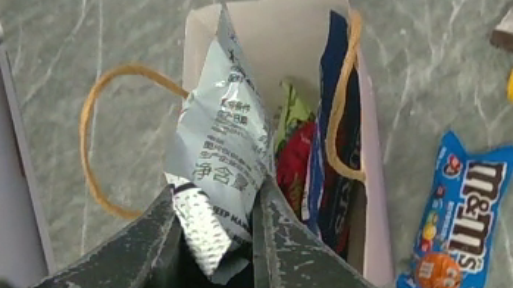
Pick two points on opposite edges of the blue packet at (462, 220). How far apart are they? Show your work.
True span ≈ 4.9 cm
Edges: (425, 210), (494, 230)
Apparent span = √((494 - 425)² + (230 - 210)²) = 72 px
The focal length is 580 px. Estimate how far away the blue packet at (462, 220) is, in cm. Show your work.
Depth = focal length × true span / apparent span = 580 × 4.9 / 72 = 39.5 cm
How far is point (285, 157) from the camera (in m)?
0.39
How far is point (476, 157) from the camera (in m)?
0.43
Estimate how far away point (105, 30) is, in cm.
57.6
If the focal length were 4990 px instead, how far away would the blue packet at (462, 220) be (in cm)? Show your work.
Depth = focal length × true span / apparent span = 4990 × 4.9 / 72 = 339.6 cm
